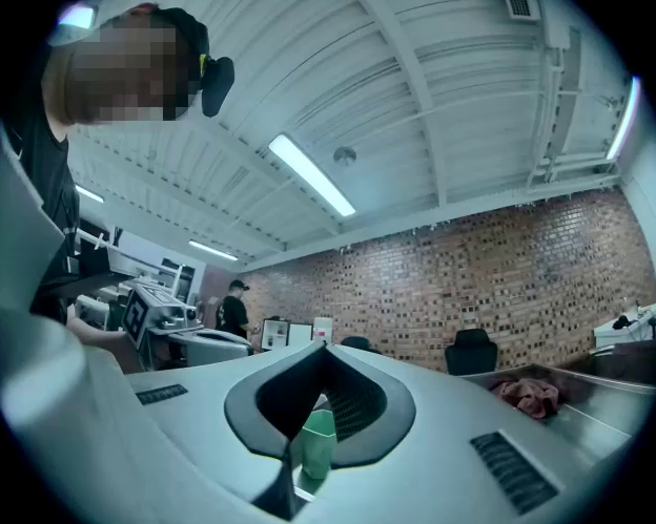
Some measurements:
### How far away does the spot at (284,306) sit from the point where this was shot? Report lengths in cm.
Depth: 488.6cm.

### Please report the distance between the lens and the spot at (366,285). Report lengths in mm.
3592mm or so.

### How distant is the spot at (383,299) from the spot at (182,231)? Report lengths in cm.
They're about 769.9cm apart.

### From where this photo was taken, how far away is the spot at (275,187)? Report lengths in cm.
Around 293.8cm.

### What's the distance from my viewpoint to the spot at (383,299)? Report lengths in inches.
I'd say 128.0in.

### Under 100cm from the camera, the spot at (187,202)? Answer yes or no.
No

